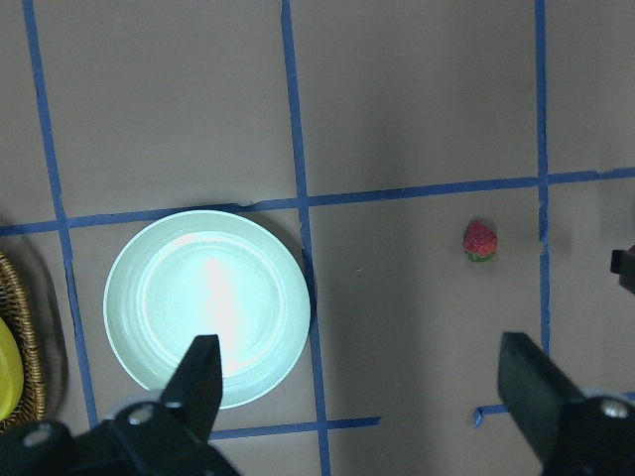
[request] Tell me the distance from the viewpoint to point <190, 110>.
[reply] 444mm
[request] Camera distance of point <343, 398>?
[reply] 486mm
[request] which one closer to camera, point <19, 445> or point <108, 270>?
[reply] point <19, 445>
